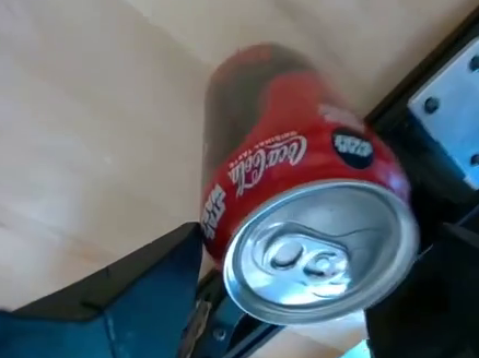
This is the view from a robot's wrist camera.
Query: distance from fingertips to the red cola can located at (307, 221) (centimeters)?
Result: ~2.2 cm
